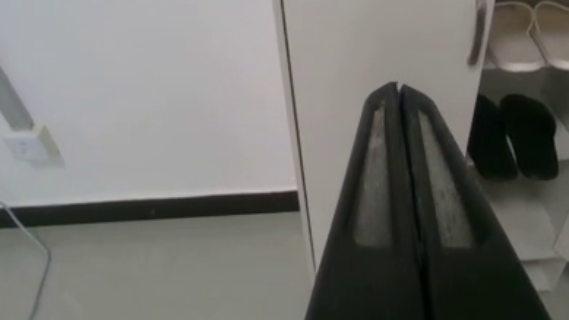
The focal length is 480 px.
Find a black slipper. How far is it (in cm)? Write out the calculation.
Pixel: (525, 113)
Endpoints: (512, 143), (555, 129)
Span in the image = sqrt((555 - 512)^2 + (143 - 129)^2) = 45 px
Physical span ≈ 9.7 cm
Depth = focal length * physical span / span in the image = 480 * 9.7 / 45 = 103.5 cm
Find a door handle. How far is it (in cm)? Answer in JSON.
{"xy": [480, 0], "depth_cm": 62.6}
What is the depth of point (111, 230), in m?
1.313
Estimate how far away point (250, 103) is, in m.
1.110
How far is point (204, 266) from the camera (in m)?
1.238
